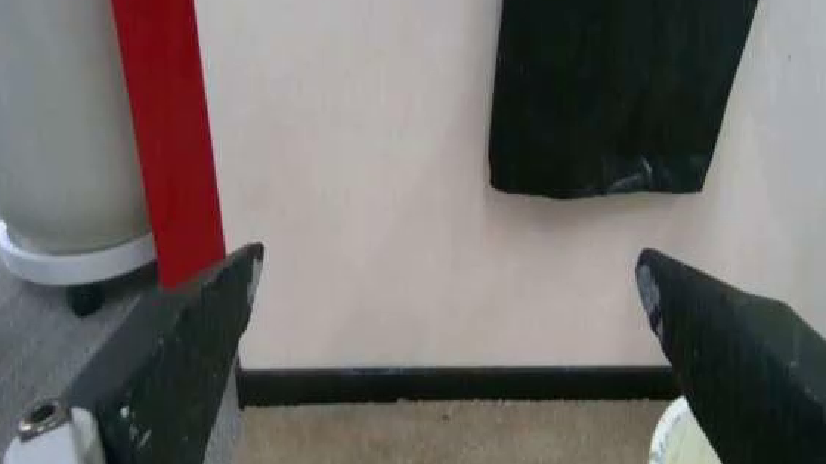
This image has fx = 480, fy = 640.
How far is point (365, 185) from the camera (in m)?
0.68
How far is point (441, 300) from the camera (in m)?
0.76
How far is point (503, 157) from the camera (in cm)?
63.3
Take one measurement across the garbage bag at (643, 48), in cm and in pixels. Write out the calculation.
True span ≈ 31.5 cm
Edges: (500, 33), (740, 59)
Apparent span = sqrt((740 - 500)^2 + (59 - 33)^2) = 241 px
